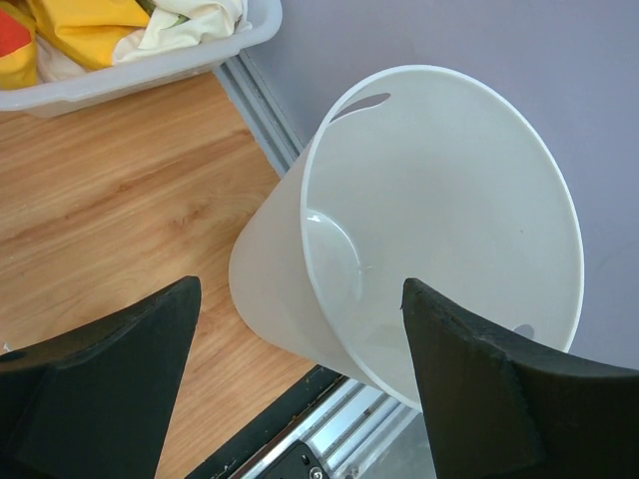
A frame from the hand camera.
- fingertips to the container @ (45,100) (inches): 9.5
